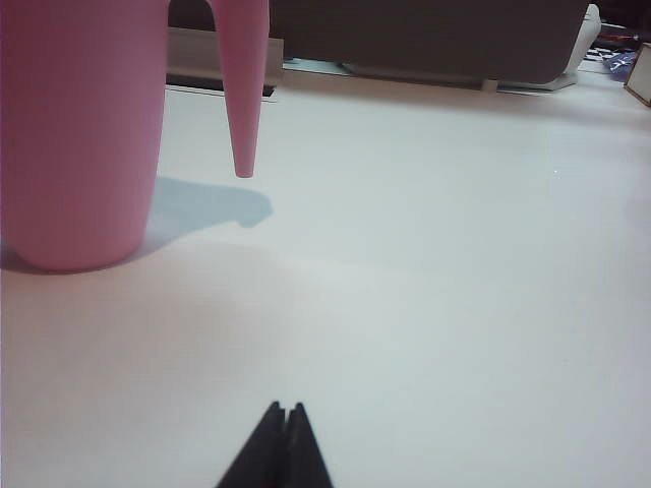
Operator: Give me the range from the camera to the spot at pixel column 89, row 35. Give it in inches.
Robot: 9.1 in.
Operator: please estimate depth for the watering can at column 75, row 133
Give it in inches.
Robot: 10.1 in.
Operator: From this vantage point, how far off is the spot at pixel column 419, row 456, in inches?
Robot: 9.0 in.
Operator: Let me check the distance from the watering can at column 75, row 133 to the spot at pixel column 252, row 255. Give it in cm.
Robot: 14.1 cm.
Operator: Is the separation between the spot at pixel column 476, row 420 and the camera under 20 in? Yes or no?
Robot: Yes.
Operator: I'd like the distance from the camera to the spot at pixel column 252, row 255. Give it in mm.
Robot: 348 mm.
